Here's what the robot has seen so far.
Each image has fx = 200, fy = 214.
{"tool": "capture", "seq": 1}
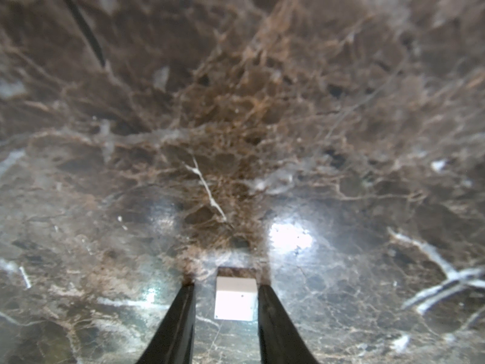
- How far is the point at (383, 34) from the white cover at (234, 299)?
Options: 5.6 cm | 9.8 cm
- 9.8 cm
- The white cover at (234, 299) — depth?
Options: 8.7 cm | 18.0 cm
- 8.7 cm
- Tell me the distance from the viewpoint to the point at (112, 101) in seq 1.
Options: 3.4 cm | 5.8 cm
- 5.8 cm
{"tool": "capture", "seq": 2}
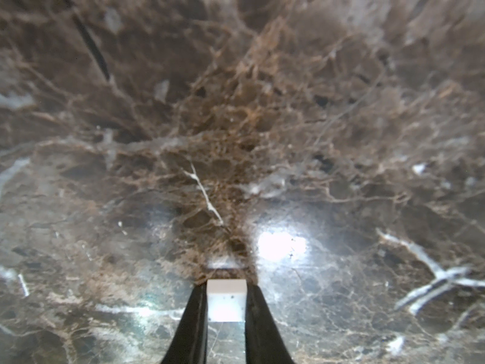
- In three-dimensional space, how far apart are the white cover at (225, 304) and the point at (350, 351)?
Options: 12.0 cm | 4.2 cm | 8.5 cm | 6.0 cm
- 8.5 cm
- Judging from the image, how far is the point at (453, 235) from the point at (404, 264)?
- 2.2 cm
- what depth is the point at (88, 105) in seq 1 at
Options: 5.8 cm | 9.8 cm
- 5.8 cm
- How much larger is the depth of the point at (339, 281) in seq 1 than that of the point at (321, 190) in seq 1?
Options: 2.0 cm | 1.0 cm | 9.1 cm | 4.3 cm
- 2.0 cm
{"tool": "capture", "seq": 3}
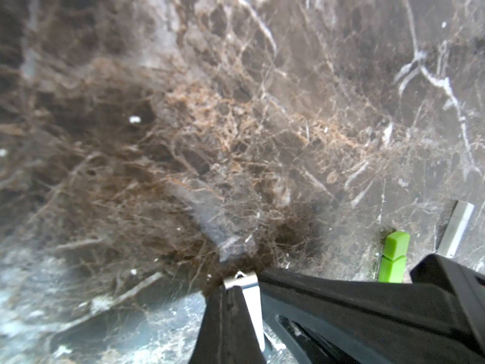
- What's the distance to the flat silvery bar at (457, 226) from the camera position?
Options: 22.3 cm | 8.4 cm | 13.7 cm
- 22.3 cm
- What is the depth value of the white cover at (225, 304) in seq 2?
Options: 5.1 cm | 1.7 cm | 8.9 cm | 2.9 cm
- 8.9 cm
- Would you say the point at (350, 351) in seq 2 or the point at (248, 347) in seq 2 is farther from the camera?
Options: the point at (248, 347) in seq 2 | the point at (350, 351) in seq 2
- the point at (350, 351) in seq 2
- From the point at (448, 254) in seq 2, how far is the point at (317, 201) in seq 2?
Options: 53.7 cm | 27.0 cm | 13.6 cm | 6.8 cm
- 6.8 cm
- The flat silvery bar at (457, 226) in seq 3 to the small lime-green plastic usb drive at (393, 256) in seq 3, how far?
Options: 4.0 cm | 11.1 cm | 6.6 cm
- 11.1 cm
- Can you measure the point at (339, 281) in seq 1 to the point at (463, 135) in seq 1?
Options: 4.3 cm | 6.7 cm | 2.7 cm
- 6.7 cm
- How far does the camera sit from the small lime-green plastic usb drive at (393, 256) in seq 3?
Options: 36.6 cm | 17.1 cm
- 17.1 cm
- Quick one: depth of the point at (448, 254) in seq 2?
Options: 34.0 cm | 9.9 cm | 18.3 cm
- 9.9 cm
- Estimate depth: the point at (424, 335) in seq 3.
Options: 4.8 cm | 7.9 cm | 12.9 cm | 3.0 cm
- 7.9 cm
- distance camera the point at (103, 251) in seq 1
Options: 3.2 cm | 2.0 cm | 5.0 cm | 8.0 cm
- 8.0 cm
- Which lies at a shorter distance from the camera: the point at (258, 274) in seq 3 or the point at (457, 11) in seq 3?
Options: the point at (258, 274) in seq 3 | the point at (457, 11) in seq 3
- the point at (258, 274) in seq 3
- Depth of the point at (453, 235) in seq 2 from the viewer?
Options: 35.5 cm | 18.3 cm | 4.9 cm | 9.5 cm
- 9.5 cm
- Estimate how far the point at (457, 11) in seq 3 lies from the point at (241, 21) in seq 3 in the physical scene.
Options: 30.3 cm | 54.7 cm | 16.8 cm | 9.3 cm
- 16.8 cm
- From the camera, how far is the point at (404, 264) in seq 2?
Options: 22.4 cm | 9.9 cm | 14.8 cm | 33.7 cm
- 9.9 cm
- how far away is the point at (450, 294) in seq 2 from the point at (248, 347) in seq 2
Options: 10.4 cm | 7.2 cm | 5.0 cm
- 10.4 cm
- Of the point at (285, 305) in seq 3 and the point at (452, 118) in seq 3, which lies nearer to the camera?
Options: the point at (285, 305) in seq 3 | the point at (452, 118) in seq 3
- the point at (285, 305) in seq 3
